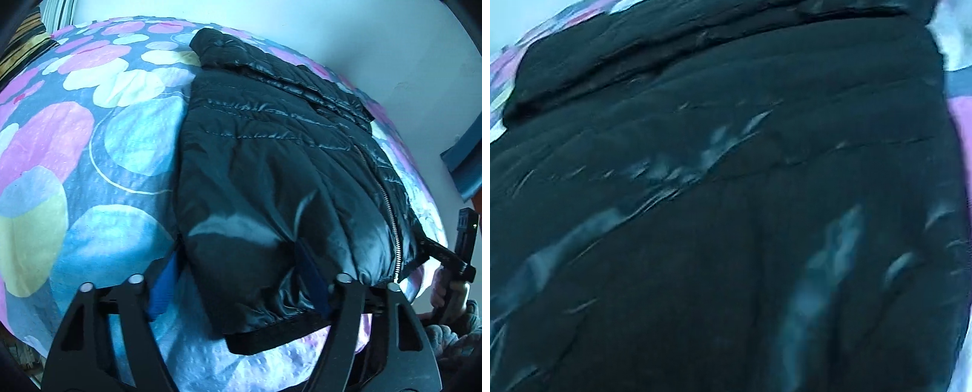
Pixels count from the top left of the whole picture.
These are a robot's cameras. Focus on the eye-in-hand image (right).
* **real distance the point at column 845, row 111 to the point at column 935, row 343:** 110mm
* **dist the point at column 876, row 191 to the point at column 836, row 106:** 56mm
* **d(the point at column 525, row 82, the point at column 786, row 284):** 380mm
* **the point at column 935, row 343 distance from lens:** 103mm
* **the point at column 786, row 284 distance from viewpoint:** 134mm
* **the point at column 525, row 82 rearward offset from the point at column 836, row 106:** 218mm
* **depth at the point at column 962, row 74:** 208mm
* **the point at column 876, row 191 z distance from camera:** 148mm
